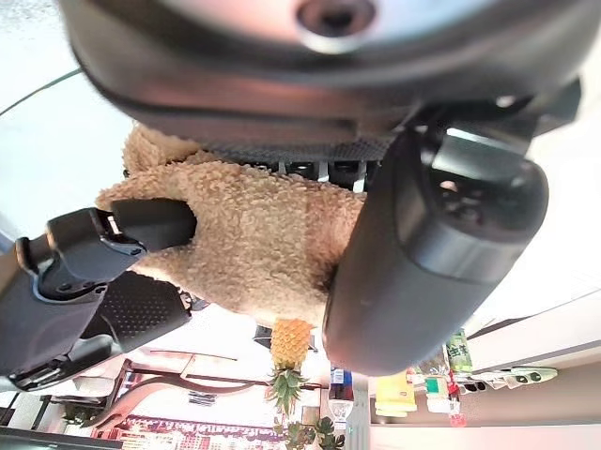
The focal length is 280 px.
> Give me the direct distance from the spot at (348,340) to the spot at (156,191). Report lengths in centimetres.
approx. 8.6 centimetres
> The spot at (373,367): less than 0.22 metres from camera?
yep
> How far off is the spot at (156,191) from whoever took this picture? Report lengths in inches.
approx. 4.1 inches
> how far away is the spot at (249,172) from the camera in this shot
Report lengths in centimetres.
approx. 9.6 centimetres
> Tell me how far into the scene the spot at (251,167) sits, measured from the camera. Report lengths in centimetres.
approx. 9.6 centimetres
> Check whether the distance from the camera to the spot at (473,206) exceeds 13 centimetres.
nope
